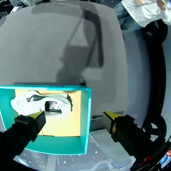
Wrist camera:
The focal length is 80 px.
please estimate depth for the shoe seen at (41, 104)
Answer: 24.0 centimeters
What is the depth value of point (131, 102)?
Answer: 46.2 centimeters
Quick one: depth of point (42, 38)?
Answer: 31.1 centimeters
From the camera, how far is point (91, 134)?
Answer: 36.3 centimeters
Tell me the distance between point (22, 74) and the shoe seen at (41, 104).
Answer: 20.9 centimeters
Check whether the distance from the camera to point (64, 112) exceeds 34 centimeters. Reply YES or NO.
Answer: NO
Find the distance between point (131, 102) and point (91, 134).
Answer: 32.8 centimeters
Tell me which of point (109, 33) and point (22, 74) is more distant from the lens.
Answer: Point (109, 33)
